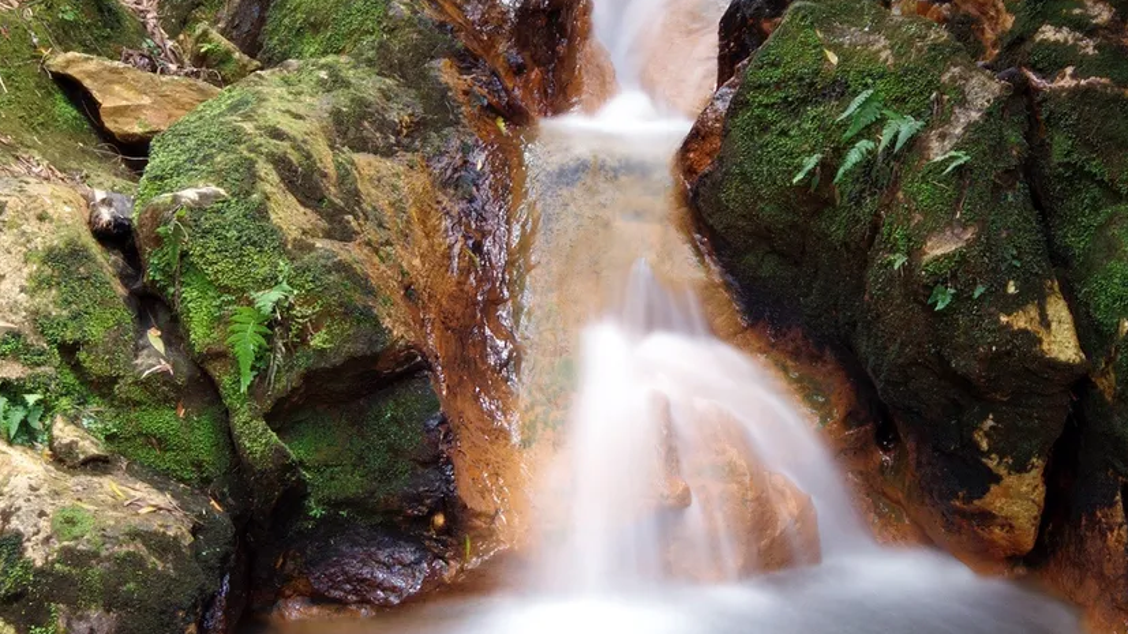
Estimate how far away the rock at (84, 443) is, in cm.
420.7
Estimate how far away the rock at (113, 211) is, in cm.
497.3
